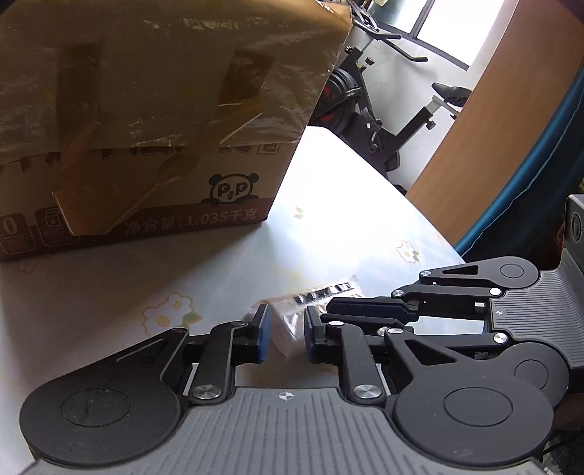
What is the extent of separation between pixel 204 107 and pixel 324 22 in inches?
3.87

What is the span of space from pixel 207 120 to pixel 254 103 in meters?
0.033

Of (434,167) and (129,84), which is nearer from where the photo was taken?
(129,84)

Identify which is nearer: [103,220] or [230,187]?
[103,220]

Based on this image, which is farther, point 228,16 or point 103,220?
point 103,220

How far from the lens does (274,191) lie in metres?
0.247

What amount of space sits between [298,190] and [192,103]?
20.6 cm

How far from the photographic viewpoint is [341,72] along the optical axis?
4.440 ft

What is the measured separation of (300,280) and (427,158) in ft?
4.632

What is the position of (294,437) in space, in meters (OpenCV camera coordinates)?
(0.002, 0.039, 0.047)

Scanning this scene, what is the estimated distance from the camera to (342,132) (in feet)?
5.008

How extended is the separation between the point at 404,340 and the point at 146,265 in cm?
18.1

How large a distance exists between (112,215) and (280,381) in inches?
6.41

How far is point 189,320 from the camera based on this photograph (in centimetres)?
17.3

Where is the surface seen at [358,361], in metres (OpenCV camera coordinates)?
(0.021, 0.034, 0.074)

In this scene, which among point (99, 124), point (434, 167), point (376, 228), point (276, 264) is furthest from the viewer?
point (434, 167)

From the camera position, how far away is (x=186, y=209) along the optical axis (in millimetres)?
208

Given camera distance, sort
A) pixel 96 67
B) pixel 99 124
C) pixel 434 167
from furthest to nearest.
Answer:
pixel 434 167, pixel 99 124, pixel 96 67

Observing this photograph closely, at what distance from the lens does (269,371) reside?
0.168 meters

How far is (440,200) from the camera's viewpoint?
89.7cm

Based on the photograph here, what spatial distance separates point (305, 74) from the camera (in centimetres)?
16.4

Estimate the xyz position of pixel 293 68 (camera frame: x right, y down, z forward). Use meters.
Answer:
(0.004, -0.120, 0.156)

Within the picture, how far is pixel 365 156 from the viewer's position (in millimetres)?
1456
